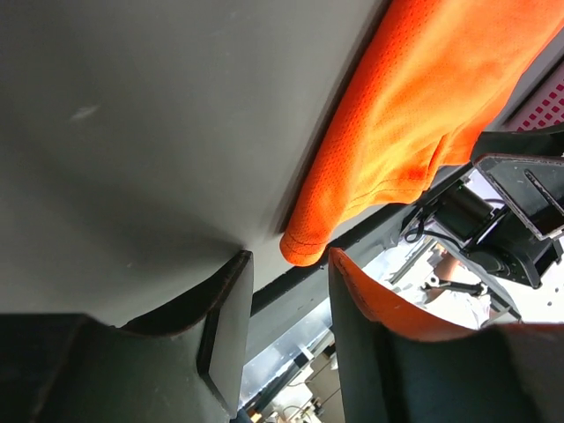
Query: Along the approach direction, how far must the gripper still advance to reach the orange fabric at pixel [441, 66]?
Result: 45 millimetres.
Query: Say whether the arm needs to shift left or right to align with the orange fabric at pixel [441, 66].
Result: Right.
